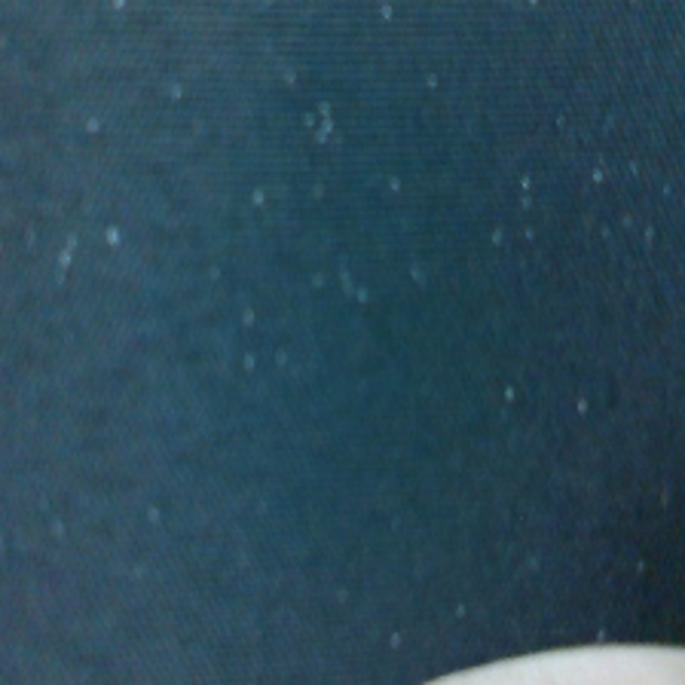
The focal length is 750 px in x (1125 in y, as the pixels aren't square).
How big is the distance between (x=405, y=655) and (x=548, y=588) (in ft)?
0.05

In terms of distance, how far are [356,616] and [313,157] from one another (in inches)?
1.11

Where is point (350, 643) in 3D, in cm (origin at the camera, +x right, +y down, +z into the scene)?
(0.0, 1.8, 6.9)

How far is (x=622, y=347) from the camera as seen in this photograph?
7.0 centimetres

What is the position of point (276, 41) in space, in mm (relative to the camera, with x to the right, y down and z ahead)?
(-7, -18, 66)

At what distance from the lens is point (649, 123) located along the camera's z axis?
2.73 inches

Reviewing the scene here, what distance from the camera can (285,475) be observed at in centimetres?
6.8

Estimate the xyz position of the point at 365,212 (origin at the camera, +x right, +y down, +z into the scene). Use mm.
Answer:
(1, -8, 68)

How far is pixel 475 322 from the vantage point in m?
0.07

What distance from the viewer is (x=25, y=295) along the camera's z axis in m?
0.07

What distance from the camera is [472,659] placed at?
2.77 inches

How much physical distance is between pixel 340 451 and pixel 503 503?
15mm

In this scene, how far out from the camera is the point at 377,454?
6.9 centimetres

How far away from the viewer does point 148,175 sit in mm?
66

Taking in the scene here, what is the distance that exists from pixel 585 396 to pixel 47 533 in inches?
1.93

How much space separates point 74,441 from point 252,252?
0.02m

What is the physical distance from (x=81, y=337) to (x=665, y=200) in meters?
0.05

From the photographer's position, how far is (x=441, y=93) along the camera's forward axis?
6.8cm
